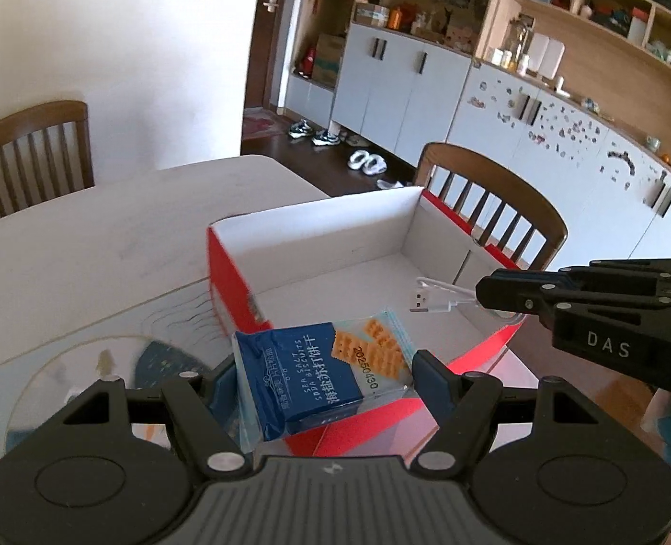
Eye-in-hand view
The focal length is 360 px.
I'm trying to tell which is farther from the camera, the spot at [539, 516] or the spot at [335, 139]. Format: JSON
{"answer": "spot at [335, 139]"}
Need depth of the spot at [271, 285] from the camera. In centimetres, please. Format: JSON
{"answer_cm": 40.4}
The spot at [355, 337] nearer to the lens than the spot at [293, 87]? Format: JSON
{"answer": true}
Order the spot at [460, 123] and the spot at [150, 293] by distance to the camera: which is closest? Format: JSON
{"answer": "spot at [150, 293]"}
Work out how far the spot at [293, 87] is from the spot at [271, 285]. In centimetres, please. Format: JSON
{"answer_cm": 284.7}
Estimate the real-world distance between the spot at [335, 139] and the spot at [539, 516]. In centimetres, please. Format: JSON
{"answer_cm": 275.3}
